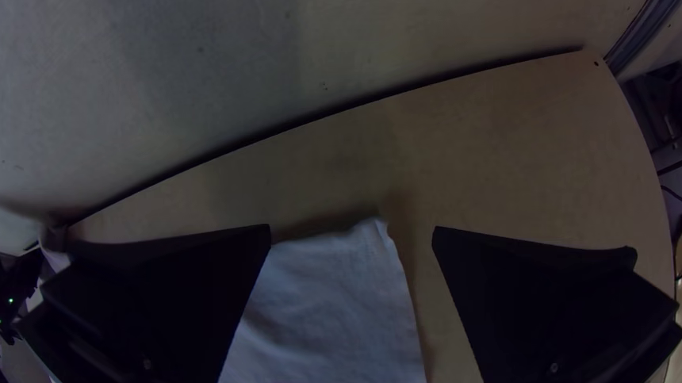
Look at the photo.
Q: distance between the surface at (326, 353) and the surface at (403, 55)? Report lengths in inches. Roughly 8.5 in.
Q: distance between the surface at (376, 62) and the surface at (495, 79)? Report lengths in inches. Roughly 4.0 in.
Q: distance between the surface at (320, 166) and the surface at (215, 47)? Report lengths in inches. Roughly 4.2 in.
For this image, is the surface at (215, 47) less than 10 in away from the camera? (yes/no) Yes.
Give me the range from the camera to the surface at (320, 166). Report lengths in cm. Roughly 19.2 cm.
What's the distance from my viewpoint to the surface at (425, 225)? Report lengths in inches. Roughly 6.8 in.
